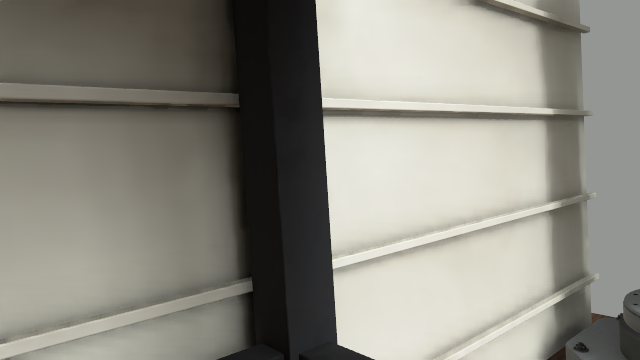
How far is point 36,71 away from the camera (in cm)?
36.4

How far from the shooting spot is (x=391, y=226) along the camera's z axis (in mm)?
634

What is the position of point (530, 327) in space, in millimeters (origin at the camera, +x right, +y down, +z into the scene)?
(411, 288, 893)

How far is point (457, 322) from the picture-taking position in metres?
0.735

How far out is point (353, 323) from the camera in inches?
23.09

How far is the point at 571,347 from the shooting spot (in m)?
0.885

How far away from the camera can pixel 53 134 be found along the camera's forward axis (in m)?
0.372

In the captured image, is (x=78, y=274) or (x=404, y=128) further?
(x=404, y=128)

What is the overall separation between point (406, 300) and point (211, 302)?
31.8 cm

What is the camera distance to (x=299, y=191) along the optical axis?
0.432 metres

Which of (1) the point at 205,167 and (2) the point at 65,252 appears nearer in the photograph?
(2) the point at 65,252

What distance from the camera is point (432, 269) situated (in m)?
0.693

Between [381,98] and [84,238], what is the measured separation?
402mm

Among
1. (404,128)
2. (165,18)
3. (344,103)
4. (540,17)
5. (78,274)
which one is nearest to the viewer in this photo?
(78,274)

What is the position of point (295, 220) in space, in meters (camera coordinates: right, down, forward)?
(-0.023, 0.038, 0.428)

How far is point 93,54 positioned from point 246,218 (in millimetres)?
211

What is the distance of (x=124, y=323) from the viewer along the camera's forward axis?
0.387 m

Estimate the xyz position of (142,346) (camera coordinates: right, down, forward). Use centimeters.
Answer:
(-16.2, 15.2, 41.6)

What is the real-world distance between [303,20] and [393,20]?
0.246m

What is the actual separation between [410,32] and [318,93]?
285 millimetres

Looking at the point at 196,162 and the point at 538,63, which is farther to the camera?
the point at 538,63

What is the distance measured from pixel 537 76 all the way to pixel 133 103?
80.5cm

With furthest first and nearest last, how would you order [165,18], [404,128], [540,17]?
[540,17] > [404,128] > [165,18]
